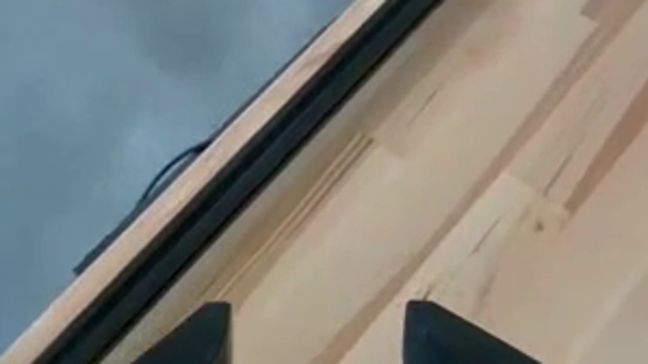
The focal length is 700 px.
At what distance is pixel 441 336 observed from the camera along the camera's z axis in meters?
0.09

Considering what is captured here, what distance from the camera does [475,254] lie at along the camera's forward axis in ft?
1.25

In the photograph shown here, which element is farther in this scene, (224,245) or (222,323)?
(224,245)

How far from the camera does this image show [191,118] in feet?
4.94

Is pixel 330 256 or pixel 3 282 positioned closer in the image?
pixel 330 256

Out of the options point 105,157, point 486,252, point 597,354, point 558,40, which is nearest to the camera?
point 597,354

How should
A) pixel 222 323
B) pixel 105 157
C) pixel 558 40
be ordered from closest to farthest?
pixel 222 323 → pixel 558 40 → pixel 105 157

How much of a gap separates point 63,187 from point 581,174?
4.123 ft

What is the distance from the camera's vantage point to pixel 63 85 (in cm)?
157.0

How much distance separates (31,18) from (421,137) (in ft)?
4.98

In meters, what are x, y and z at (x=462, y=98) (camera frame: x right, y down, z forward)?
(0.080, -0.049, 0.425)

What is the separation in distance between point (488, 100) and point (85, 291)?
0.26 metres

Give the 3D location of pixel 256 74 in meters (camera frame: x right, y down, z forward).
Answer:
(-0.151, -0.234, 1.547)

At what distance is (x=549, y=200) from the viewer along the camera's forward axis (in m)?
0.39

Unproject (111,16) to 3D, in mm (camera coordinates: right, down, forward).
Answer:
(-508, -395, 1653)

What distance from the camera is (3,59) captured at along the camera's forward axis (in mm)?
1618

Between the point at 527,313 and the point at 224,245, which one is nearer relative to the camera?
the point at 527,313

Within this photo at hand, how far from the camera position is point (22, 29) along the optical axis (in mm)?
1657

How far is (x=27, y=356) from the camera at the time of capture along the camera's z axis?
35.2 centimetres

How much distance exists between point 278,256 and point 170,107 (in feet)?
3.92

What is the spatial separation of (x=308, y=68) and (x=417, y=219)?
0.374 ft

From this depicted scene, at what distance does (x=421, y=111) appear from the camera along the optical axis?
423mm

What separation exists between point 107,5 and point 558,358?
1553 mm
